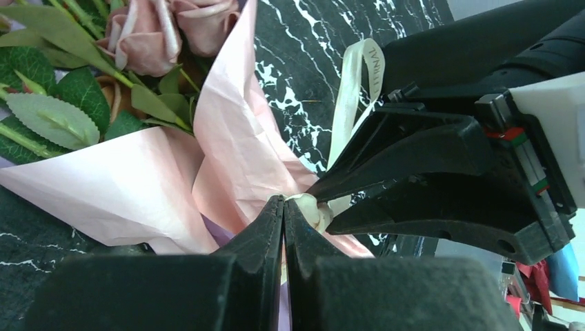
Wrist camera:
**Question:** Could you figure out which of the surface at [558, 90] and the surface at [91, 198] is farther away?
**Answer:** The surface at [91, 198]

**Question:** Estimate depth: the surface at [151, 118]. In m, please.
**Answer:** 0.174 metres

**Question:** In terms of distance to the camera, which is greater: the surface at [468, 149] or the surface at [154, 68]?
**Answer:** The surface at [154, 68]

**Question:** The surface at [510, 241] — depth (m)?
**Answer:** 0.130 metres

